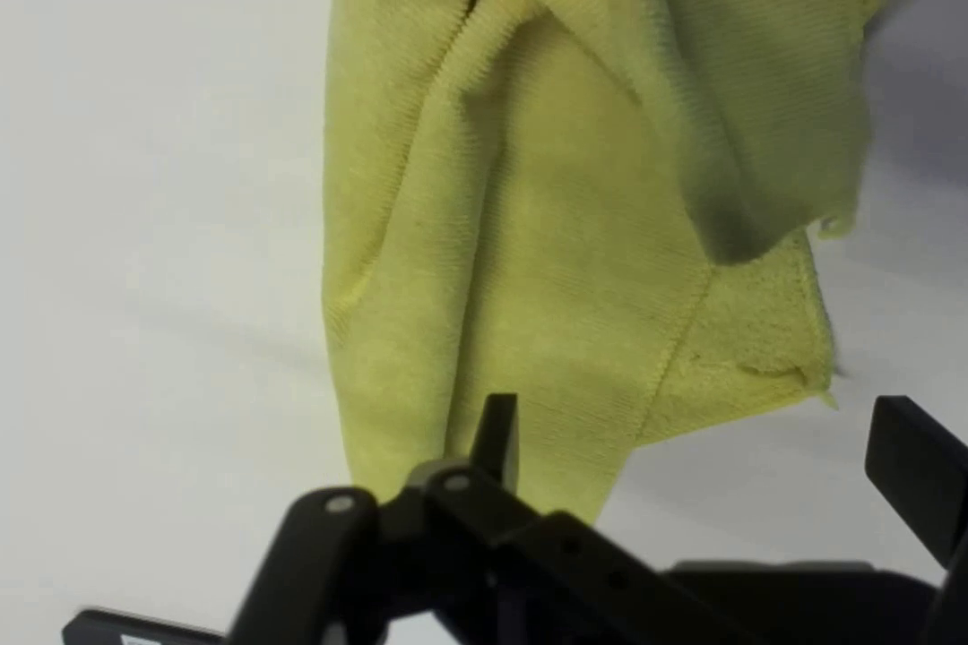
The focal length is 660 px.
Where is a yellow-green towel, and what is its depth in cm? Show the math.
Position in the image: (583, 144)
Edges: (325, 258), (810, 258)
Size in the image = 810 - 325 = 485 px
Physical size: about 15.9 cm
Distance = focal length * physical size / size in the image = 660 * 15.9 / 485 = 21.6 cm
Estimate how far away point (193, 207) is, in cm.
22.3
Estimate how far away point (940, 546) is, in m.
0.132
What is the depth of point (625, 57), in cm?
18.3
